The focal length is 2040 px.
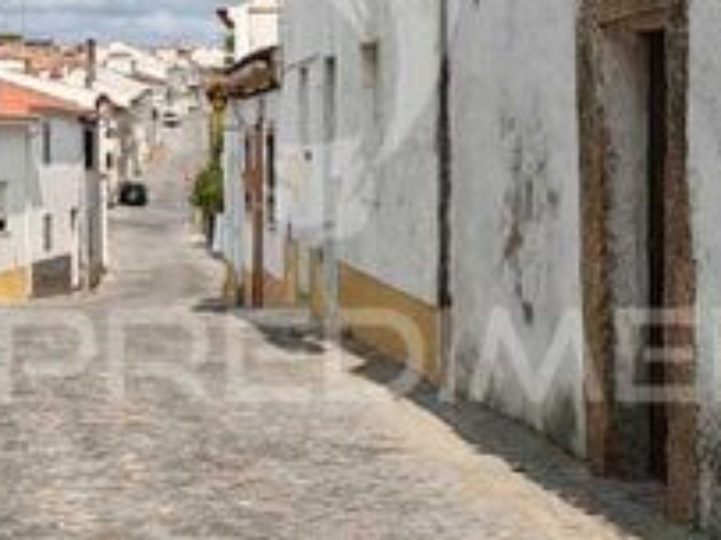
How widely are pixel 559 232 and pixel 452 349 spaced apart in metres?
2.39

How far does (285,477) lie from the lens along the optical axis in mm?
9177

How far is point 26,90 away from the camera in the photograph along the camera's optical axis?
143ft

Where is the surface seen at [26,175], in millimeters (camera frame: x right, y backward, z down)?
(-6873, -42250, -1947)

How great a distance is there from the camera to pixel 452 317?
39.3 feet

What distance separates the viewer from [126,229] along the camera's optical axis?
65793 millimetres

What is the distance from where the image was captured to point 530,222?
400 inches

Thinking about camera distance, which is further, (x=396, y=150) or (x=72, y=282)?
(x=72, y=282)

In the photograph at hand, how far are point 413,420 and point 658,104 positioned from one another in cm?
283

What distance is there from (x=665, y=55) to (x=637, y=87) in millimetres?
641

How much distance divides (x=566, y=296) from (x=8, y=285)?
31.7 m

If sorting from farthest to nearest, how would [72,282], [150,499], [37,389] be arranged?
[72,282]
[37,389]
[150,499]

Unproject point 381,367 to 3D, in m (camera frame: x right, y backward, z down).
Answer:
(0.15, -13.90, 0.66)

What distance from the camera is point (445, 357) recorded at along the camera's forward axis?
39.8ft

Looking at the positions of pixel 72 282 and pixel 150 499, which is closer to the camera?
pixel 150 499

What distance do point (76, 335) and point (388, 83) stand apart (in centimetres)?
376

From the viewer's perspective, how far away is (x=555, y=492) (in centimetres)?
878

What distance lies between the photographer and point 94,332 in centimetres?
1685

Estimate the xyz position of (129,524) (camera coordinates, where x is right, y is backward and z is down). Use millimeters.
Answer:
(-899, -8022, 989)

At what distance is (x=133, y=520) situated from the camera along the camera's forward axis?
8.10m

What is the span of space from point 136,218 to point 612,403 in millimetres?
63418

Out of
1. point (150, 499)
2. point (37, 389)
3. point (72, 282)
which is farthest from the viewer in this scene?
point (72, 282)
